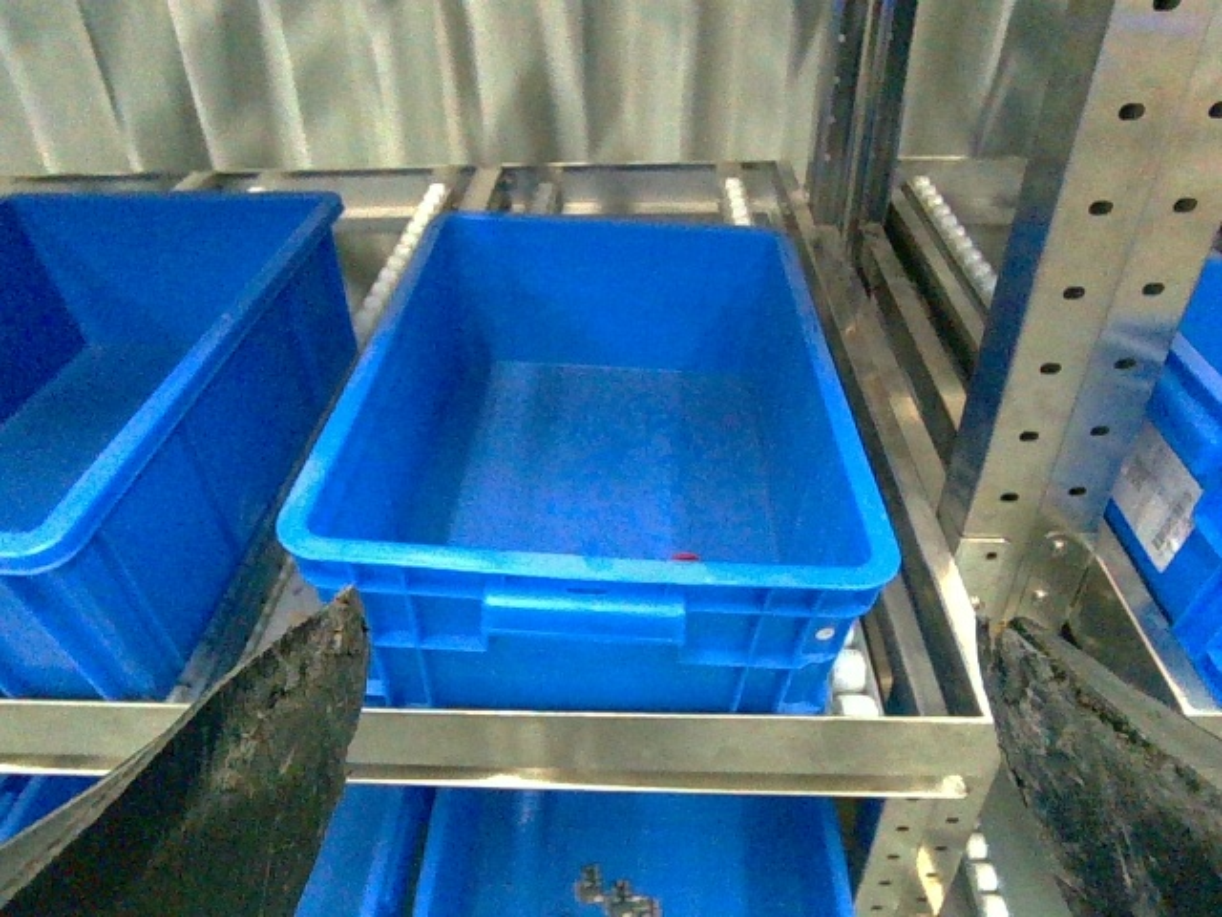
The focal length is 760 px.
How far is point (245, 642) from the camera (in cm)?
51.5
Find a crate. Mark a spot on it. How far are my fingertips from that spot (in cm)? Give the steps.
Where the fingertips would meet: pixel (670, 636), depth: about 10.0 cm
Crate: pixel (587, 486), depth: about 67.1 cm
Forward = object depth - fingertip depth = 67.1 - 10.0 = 57.1 cm
Right of the fingertips: about -2.9 cm
Down from the fingertips: about -0.4 cm
Straight-line distance = sqrt(forward^2 + right^2 + down^2) = sqrt(57.1^2 + (-2.9)^2 + (-0.4)^2) = 57.2 cm
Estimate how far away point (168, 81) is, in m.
1.197
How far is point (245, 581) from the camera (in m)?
0.560
